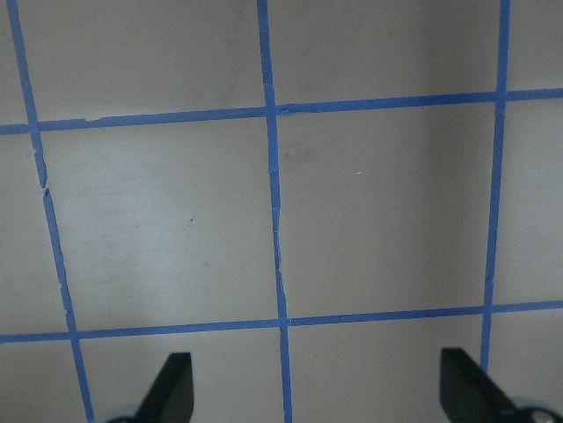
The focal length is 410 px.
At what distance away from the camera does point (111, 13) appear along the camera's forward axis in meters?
0.396

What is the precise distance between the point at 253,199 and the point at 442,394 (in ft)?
1.050

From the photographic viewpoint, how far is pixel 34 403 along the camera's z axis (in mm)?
495

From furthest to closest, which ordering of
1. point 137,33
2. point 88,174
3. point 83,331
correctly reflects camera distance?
point 83,331, point 88,174, point 137,33

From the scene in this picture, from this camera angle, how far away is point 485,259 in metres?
0.462

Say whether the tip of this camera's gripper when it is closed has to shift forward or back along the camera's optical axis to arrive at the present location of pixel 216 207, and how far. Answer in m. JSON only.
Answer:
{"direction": "forward", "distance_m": 0.282}

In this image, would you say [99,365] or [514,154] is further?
[99,365]

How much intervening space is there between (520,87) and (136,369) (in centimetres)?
52.7

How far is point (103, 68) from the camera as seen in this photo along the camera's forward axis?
407mm

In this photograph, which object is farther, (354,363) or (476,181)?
(354,363)

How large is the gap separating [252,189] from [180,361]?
1.019 feet

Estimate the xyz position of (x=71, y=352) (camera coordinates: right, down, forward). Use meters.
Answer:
(-0.249, 0.164, 0.481)

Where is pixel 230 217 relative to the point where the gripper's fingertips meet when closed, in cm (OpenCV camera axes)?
(-7.0, -5.3, 28.5)

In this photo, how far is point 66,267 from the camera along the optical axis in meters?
0.454

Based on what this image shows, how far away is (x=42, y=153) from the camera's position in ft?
1.395

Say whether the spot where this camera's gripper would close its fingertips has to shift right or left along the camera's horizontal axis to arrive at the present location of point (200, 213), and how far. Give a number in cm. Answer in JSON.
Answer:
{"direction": "left", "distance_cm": 10.2}

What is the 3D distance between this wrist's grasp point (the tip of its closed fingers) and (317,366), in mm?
354

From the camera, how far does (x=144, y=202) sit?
0.440 metres

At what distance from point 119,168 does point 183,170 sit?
0.221 ft

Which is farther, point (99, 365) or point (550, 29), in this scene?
point (99, 365)

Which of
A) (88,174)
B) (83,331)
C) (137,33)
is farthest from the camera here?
(83,331)

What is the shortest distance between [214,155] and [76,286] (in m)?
0.217

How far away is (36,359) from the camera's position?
0.482 meters

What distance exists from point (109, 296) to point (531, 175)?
0.485m

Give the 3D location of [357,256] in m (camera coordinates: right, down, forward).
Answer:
(0.084, 0.049, 0.459)

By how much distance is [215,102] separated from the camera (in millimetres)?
417

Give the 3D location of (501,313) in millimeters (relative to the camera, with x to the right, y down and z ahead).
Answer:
(256, 118, 478)
